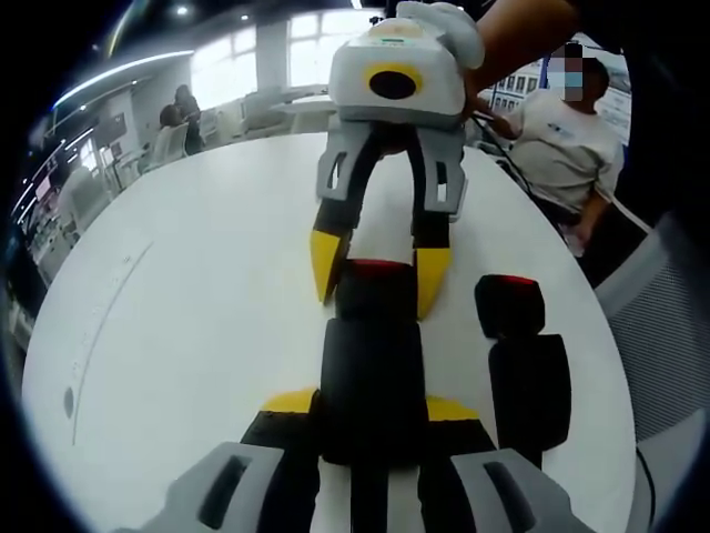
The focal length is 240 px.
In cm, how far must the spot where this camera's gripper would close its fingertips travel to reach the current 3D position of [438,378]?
4.6

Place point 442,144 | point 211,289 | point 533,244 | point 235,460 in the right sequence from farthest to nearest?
point 533,244, point 211,289, point 442,144, point 235,460

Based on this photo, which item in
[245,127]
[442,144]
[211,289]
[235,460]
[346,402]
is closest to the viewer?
[235,460]

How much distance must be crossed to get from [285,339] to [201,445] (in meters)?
0.094

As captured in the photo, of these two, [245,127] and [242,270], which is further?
[245,127]

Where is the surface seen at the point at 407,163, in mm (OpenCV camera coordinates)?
(76, -213, 361)

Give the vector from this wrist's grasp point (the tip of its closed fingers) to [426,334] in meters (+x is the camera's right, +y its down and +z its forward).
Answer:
(0.039, -0.027, 0.038)

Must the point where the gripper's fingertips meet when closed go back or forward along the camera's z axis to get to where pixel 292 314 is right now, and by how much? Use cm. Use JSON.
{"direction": "forward", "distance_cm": 4.3}

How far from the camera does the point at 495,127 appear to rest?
0.740 metres

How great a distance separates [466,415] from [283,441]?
0.243 ft

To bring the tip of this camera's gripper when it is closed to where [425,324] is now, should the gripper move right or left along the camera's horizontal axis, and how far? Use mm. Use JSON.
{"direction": "right", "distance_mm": 39}

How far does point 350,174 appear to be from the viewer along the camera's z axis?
0.146 m

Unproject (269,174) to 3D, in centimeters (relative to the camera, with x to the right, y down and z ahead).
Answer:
(-14.8, -17.7, 31.8)

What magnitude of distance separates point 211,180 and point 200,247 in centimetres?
21.2

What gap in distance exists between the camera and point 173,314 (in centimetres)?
14.9

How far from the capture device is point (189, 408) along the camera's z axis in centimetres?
10.6

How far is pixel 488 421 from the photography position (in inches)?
4.45

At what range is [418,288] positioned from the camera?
14.9cm

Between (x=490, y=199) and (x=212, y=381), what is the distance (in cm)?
39.1

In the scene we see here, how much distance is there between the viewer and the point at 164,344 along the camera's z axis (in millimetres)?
131

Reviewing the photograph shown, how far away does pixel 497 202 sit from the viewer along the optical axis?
0.970 feet

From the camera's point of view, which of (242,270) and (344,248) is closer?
(344,248)

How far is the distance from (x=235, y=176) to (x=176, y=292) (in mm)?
257

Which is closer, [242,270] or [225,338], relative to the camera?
[225,338]

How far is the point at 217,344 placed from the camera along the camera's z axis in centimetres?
13.8

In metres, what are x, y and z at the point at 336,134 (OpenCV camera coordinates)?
(-0.019, -0.108, 0.141)
